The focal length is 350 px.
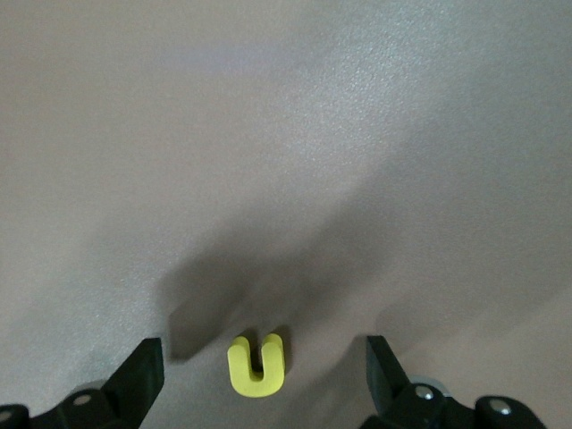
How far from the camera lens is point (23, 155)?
148mm

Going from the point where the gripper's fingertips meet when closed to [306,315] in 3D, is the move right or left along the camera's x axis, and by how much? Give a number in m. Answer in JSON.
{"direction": "right", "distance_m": 0.019}

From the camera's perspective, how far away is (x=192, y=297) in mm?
152

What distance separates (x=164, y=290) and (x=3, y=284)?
0.239ft

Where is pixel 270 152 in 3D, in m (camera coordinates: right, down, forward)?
(-0.007, -0.027, 0.146)

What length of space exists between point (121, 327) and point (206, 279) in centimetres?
4.5

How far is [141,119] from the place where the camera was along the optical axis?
146 mm

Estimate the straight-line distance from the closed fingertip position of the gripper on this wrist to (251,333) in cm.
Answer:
1.5

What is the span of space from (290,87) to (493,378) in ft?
0.509

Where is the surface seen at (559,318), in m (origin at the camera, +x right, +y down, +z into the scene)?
(0.118, 0.045, 0.149)

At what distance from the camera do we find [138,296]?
152 millimetres

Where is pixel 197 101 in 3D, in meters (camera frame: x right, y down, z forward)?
(-0.038, -0.048, 0.145)

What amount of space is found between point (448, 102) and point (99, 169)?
5.92 inches

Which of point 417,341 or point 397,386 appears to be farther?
point 417,341

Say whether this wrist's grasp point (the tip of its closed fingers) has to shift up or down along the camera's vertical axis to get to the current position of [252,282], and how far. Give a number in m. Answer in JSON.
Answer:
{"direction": "up", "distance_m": 0.031}

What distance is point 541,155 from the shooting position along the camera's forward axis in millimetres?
144

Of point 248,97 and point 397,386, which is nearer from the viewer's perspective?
point 397,386

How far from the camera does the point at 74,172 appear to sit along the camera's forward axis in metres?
0.148

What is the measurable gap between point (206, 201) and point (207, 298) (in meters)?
0.042

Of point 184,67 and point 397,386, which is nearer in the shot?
point 397,386

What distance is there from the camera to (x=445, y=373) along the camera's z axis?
0.152 m

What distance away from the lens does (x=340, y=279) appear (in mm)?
150

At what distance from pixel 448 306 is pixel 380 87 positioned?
9.8 centimetres

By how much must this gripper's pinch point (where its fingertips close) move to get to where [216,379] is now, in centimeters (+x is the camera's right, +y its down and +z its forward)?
(-2.1, 1.4, -0.9)

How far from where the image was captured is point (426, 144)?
0.474 feet
